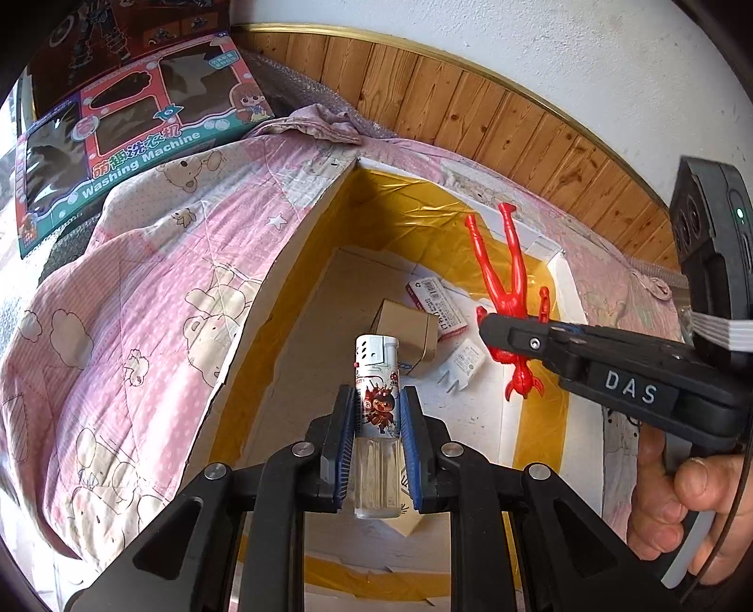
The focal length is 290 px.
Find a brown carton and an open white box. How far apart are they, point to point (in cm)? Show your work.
Brown carton: at (406, 329), depth ≈ 23.5 cm
Open white box: at (301, 245), depth ≈ 18.4 cm
Gap in the image plane ≈ 9.5 cm
Depth gap = 23.5 - 18.4 = 5.1 cm
Distance = √(gap in the image plane² + depth gap²) = √(9.5² + 5.1²) = 10.8 cm
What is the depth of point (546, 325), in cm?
12.3
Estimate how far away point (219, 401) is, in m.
0.113
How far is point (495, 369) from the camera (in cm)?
29.2
